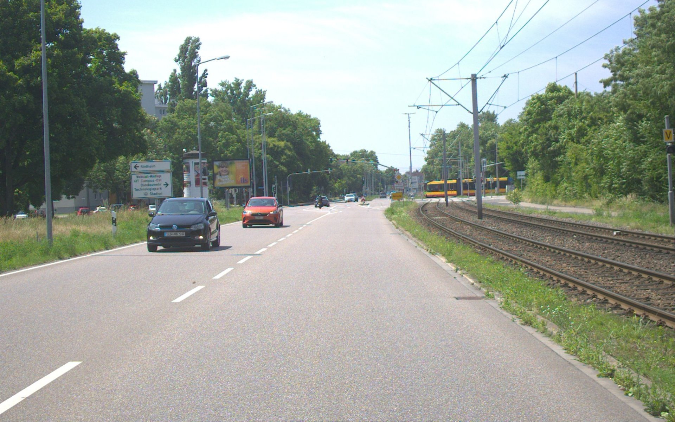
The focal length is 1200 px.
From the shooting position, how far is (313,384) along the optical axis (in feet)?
31.6

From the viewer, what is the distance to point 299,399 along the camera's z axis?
29.2 feet

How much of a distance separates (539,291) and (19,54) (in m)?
58.1

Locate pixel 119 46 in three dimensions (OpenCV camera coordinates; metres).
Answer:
(-14.25, -10.49, 79.40)

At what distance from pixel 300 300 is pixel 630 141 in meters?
58.0

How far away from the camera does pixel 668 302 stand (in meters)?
16.6

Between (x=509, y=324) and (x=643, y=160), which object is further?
(x=643, y=160)

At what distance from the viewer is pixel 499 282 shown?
19086 millimetres

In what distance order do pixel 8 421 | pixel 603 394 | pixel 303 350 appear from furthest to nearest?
pixel 303 350
pixel 603 394
pixel 8 421

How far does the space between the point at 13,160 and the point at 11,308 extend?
2453 inches

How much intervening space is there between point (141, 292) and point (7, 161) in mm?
57241

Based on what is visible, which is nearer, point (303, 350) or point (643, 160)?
point (303, 350)

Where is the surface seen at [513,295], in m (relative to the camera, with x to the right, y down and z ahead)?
(2.57, 1.27, 17.33)

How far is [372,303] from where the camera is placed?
16992 millimetres

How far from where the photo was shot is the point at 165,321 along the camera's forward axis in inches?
570

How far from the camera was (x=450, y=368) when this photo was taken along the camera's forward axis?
10.6 metres

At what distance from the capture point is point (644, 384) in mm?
8828

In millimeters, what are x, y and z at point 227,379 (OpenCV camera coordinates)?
(-884, 1413, 9925)

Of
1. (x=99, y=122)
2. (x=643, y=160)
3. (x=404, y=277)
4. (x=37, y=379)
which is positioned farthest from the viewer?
(x=99, y=122)

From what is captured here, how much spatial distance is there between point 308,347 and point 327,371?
5.05ft

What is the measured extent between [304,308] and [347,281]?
508 cm

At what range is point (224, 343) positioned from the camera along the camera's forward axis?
40.4 feet
